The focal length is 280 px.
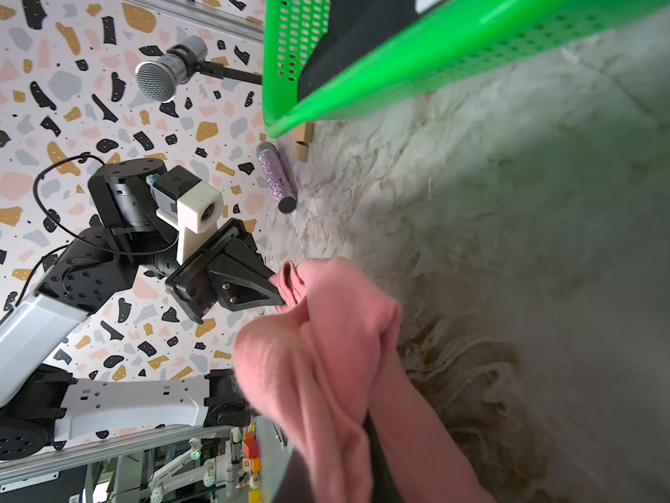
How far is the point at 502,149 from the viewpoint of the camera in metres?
0.165

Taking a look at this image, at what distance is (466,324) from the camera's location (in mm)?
187

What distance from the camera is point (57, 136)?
2.074 feet

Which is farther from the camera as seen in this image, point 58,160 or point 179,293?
point 58,160

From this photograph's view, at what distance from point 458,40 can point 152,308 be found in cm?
87.4

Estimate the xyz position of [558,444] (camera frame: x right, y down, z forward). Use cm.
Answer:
(11.0, 8.8, 13.7)

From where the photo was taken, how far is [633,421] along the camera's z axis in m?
0.113

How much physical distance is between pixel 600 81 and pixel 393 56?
10.0 centimetres

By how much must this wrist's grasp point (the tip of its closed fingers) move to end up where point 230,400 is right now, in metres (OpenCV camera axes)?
(-0.190, 0.201, 0.419)

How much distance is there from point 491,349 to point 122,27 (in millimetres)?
918

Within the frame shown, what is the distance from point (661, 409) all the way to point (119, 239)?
0.412m

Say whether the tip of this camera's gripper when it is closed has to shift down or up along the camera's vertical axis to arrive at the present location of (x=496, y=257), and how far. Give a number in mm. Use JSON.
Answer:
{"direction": "up", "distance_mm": 47}

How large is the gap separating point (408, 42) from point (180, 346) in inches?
35.13

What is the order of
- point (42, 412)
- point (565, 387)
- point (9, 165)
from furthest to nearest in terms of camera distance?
1. point (9, 165)
2. point (42, 412)
3. point (565, 387)

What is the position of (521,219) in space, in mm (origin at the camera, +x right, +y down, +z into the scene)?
(104, -17, 154)

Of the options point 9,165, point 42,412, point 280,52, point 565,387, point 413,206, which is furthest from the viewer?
point 9,165

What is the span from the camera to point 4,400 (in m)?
0.343

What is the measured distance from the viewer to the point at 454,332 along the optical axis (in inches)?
7.68

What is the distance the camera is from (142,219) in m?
0.297

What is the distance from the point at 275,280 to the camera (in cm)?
26.5

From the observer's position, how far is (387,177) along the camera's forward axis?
269 millimetres

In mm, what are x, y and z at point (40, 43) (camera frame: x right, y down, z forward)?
(-621, -408, 596)

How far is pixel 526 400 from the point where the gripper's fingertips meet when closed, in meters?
0.119

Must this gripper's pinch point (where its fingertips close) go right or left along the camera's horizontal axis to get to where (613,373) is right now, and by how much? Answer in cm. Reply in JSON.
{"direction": "right", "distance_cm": 11.7}

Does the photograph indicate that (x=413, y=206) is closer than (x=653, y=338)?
No

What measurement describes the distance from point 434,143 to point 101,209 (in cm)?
31.9
